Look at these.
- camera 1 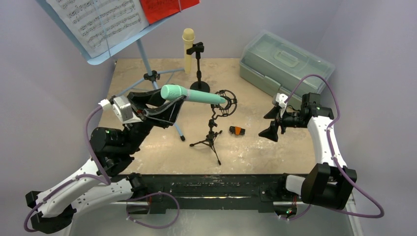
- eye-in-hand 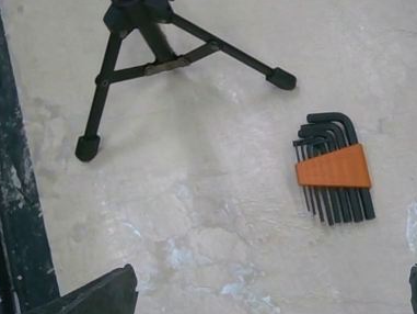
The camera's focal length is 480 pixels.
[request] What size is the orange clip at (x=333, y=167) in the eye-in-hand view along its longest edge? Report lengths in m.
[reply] I'd say 0.05 m.
